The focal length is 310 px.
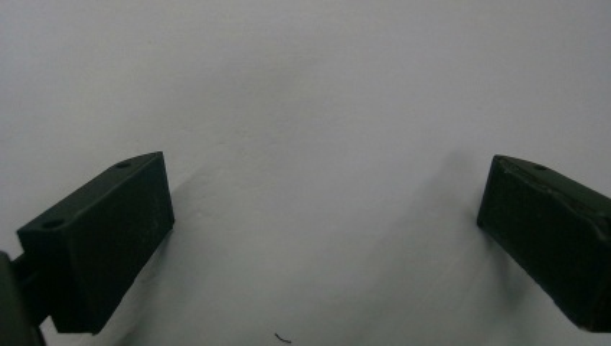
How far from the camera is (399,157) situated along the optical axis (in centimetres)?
10.7

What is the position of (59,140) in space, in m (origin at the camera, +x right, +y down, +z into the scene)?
(-0.084, -0.011, 0.106)

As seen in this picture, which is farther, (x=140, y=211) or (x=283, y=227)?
(x=283, y=227)

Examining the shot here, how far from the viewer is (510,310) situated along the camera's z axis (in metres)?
0.09

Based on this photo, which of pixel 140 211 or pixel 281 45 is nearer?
pixel 140 211

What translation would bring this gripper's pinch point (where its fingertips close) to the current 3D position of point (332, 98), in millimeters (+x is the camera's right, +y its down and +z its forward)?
(0, -29, 4)

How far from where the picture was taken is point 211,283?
8.9 cm

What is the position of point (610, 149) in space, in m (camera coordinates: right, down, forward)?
(0.109, -0.009, 0.111)

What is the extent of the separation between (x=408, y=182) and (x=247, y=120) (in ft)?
0.19

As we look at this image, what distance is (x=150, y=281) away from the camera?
0.09m

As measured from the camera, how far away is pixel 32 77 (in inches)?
4.54

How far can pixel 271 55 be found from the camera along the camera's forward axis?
12.2 cm

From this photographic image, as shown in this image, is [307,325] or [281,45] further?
[281,45]

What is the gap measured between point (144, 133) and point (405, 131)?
9.1 cm

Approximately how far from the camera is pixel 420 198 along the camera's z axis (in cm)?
10.1

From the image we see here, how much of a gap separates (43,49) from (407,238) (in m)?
0.15

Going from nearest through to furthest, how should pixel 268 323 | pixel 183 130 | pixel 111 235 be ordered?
1. pixel 111 235
2. pixel 268 323
3. pixel 183 130

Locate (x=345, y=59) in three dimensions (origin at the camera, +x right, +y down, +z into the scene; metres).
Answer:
(0.015, -0.045, 0.123)

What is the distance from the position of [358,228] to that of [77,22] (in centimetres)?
13.8

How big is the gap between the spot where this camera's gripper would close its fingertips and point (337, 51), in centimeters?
5.2

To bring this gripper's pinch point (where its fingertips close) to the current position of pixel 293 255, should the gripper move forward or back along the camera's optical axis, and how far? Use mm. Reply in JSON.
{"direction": "back", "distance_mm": 19}

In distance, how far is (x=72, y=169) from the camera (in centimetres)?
10.2

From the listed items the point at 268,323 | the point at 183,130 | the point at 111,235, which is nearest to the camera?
the point at 111,235

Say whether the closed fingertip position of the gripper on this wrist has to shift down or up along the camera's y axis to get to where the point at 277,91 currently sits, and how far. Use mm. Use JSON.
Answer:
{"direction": "up", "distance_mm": 32}

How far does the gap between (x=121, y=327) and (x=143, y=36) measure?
0.11 m

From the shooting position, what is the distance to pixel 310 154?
0.11 metres

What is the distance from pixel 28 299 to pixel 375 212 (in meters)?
0.08
